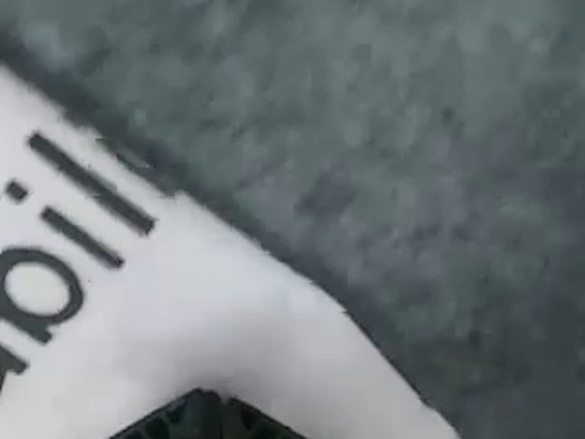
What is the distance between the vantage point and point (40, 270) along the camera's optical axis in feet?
0.36

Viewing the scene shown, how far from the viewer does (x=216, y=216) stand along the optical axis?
11.3 centimetres

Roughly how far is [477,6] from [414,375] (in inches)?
2.11

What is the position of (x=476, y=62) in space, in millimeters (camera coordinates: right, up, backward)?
(25, 21, -114)

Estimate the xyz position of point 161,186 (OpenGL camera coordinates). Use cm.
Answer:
(-1.8, 0.5, -11.1)

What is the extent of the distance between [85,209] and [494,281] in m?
0.06

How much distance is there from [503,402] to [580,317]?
1.8cm

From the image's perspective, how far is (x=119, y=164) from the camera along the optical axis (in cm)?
10.9

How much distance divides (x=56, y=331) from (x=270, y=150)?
39mm

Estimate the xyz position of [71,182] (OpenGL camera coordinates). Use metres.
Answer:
(-0.030, 0.005, -0.109)

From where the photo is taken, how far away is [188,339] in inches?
4.58

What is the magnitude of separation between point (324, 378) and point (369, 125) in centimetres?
3.8

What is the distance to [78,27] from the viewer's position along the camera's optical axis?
10.5 centimetres

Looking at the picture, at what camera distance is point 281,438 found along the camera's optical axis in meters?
0.11

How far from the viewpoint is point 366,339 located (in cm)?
12.0

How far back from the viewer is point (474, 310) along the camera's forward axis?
0.12m

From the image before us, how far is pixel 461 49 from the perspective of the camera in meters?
0.11
